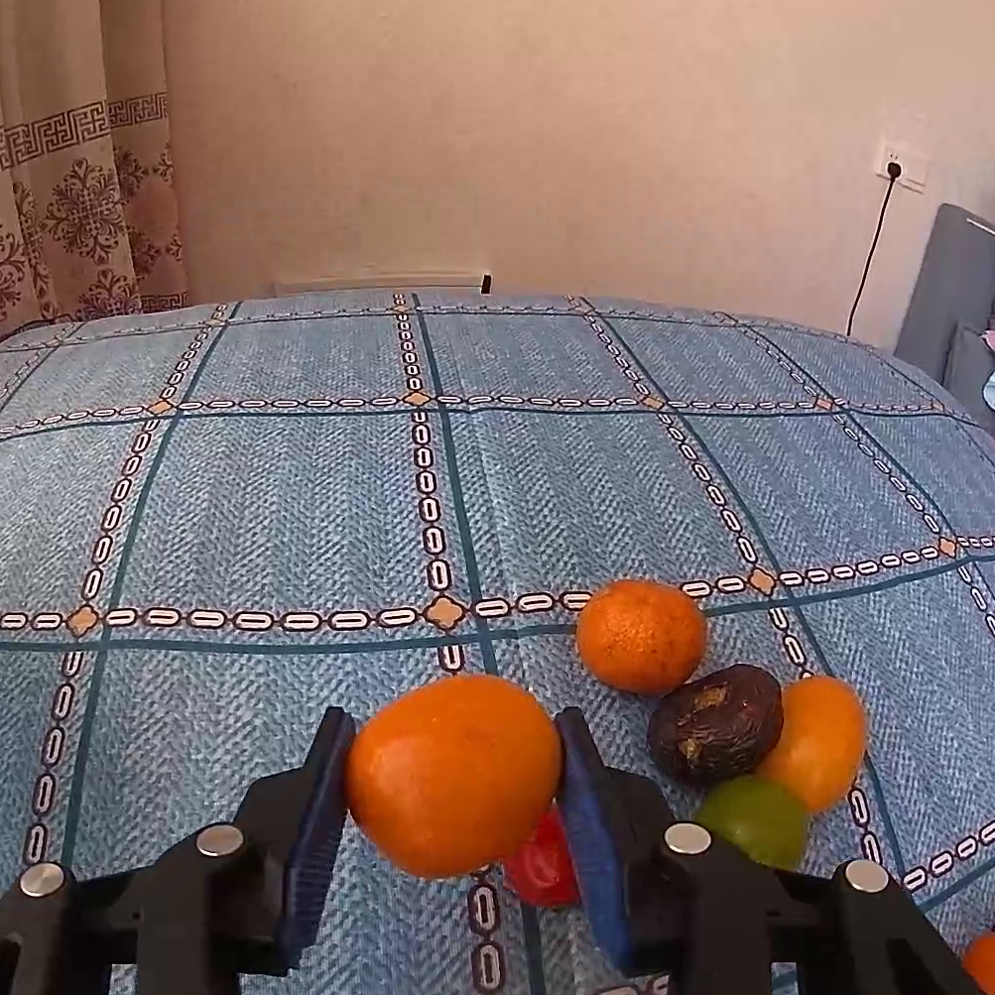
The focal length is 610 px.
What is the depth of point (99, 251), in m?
0.617
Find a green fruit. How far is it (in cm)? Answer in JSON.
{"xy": [750, 811], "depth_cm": 13.1}
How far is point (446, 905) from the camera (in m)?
0.142
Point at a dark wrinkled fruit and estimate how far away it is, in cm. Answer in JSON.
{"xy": [716, 726], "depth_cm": 15.0}
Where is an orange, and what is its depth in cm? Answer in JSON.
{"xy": [452, 775], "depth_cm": 9.9}
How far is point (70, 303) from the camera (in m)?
0.631
